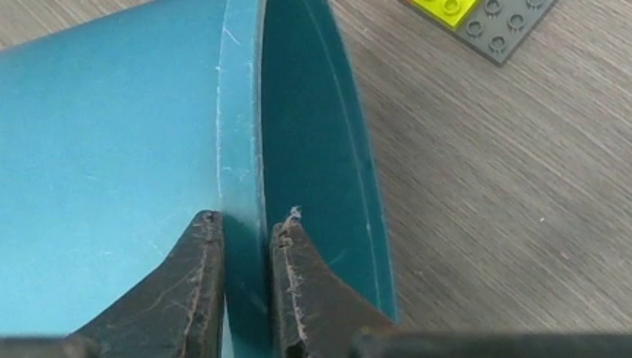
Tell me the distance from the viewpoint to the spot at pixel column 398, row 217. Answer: 37.1 cm.
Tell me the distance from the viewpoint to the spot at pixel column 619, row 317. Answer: 33.6 cm.
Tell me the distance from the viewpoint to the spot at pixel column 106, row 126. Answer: 16.8 cm.
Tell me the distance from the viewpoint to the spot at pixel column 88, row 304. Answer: 15.4 cm.
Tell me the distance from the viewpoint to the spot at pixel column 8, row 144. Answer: 17.6 cm.
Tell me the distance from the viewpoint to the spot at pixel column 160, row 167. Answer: 15.8 cm.
